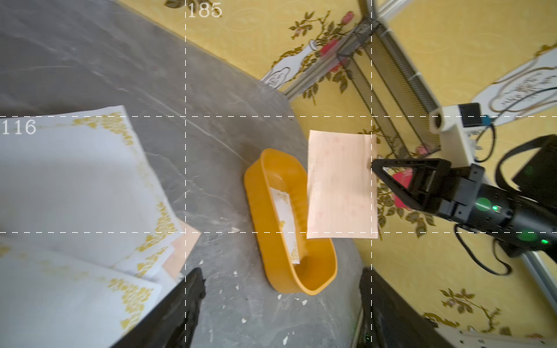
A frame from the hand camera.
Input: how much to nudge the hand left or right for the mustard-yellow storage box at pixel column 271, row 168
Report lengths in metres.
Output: 0.018 m left
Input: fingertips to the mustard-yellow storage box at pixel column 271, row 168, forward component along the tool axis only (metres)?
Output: 0.323 m
